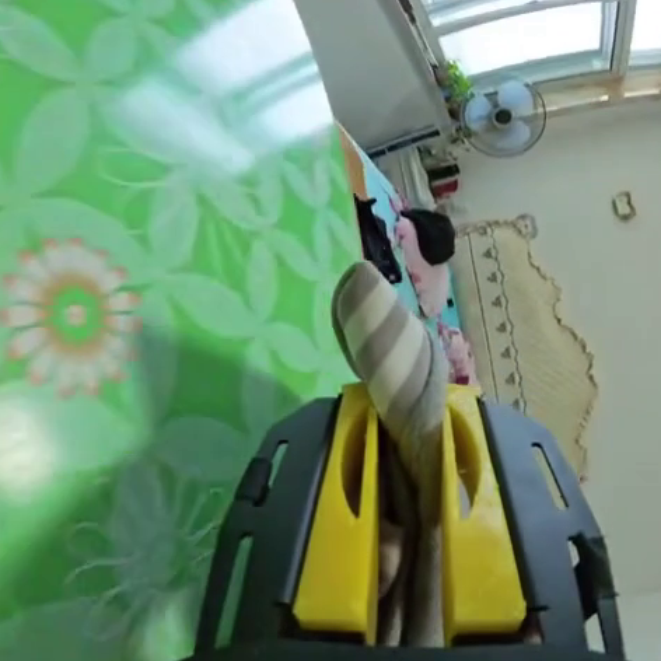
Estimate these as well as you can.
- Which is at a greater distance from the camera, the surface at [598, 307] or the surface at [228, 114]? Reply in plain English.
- Probably the surface at [598, 307].
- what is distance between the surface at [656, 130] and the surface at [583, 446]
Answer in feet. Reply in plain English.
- Roughly 8 ft.
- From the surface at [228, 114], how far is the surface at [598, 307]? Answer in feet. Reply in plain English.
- My estimate is 9 ft.
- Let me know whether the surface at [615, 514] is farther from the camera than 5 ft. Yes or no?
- Yes
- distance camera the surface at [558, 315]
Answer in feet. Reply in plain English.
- Looks like 8 ft.
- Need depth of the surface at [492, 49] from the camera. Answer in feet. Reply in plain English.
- Depth: 8 ft.
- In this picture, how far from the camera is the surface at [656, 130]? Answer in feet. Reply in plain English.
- Depth: 7 ft.
